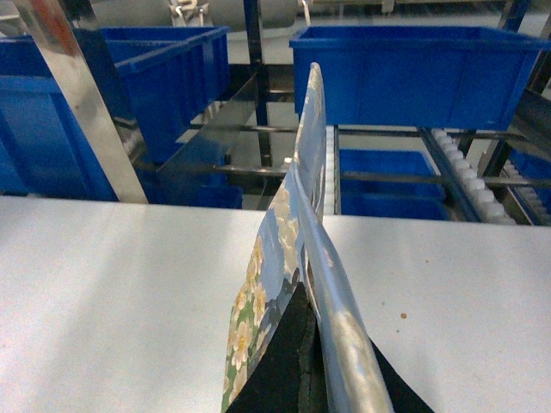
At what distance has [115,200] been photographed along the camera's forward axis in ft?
1.602

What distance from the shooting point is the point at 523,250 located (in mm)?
327

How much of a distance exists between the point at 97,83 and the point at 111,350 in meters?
0.230

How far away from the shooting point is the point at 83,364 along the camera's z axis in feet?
0.906

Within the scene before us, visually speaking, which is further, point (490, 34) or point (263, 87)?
point (263, 87)

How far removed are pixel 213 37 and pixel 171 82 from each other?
0.890 ft

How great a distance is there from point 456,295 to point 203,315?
0.220 m

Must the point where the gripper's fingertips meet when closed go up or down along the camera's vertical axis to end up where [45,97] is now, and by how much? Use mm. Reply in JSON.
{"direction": "up", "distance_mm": 163}

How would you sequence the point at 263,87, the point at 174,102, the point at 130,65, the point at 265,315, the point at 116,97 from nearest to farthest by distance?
the point at 265,315
the point at 116,97
the point at 130,65
the point at 174,102
the point at 263,87

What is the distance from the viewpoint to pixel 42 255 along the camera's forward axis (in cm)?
36.1

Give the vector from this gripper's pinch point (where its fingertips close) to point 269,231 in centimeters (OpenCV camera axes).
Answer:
(-1.4, -1.6, 4.6)

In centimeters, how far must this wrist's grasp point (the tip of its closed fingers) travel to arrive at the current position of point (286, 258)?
2.6

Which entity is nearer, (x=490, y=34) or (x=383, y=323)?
(x=383, y=323)

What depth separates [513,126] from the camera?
2.541 feet

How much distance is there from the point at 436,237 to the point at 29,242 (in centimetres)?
43.1

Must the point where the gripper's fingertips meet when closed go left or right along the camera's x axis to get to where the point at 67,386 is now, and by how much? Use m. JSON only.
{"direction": "left", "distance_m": 0.174}

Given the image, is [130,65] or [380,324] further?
[130,65]

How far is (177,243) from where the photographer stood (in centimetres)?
35.9

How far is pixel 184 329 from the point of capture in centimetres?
29.2

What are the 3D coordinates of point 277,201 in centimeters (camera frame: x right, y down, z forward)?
(-0.2, -0.5, 13.9)

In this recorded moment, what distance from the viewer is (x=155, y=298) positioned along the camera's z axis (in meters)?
0.314

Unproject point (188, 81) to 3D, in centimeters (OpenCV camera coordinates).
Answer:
(-19.7, -28.3, 72.9)

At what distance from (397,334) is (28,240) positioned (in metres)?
0.389

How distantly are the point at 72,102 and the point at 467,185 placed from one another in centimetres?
53.0

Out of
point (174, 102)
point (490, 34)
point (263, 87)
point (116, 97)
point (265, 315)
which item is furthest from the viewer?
point (263, 87)

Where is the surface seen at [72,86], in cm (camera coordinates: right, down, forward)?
(-18.7, -11.5, 30.6)

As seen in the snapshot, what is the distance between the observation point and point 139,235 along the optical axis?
37.0cm
